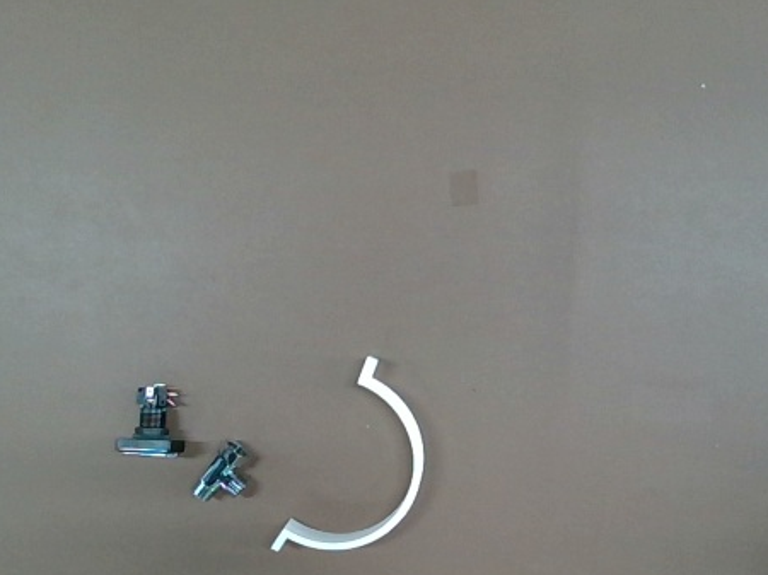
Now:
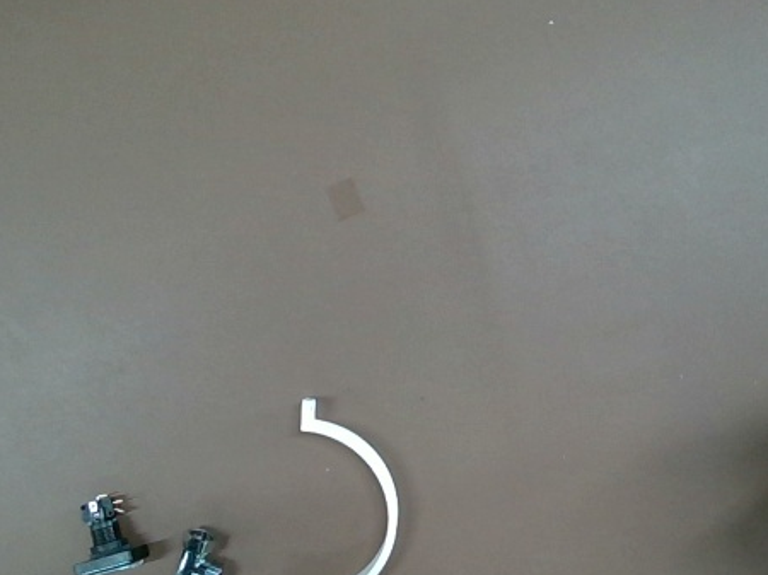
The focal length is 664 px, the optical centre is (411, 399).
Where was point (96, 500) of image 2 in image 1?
[153, 387]
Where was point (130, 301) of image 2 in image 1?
[242, 218]
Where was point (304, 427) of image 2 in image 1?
[360, 381]
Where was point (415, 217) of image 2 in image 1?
[522, 224]
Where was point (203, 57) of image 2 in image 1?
[378, 20]
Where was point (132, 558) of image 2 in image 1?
[169, 449]
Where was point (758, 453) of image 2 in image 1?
[765, 537]
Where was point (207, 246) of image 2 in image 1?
[326, 191]
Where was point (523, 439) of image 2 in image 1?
[553, 455]
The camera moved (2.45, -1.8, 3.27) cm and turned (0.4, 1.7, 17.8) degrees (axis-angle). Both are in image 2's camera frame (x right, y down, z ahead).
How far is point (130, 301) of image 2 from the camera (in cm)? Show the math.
Same point in image 1: (242, 218)
Lens distortion: small
Without the rotation = (242, 218) rotated by (-0.4, -1.7, -17.8) degrees = (174, 285)
Shift in x = 174 − 130 = 44 px
Pixels from centre = 174 − 411 = -237 px
Depth = (focal length × move right − pixels from centre × move ahead) / shift = (664 × 2.45 − (-237) × 3.27) / 44 = (1626.8 − (-774.99)) / 44 = 2401.79 / 44 = 54.6 cm
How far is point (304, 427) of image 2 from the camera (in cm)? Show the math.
Same point in image 1: (360, 381)
Lens distortion: small
Without the rotation = (360, 381) rotated by (-0.4, -1.7, -17.8) degrees = (338, 405)
Shift in x = 338 − 304 = 34 px
Pixels from centre = 338 − 411 = -73 px
Depth = (focal length × move right − pixels from centre × move ahead) / shift = (664 × 2.45 − (-73) × 3.27) / 34 = (1626.8 − (-238.71)) / 34 = 1865.51 / 34 = 54.9 cm
